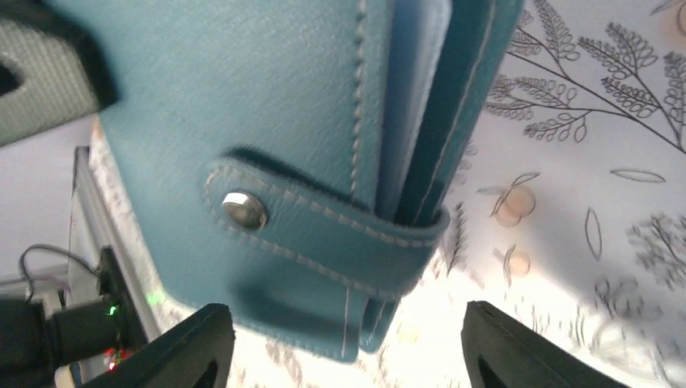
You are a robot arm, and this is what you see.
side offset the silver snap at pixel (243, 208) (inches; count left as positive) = +0.9
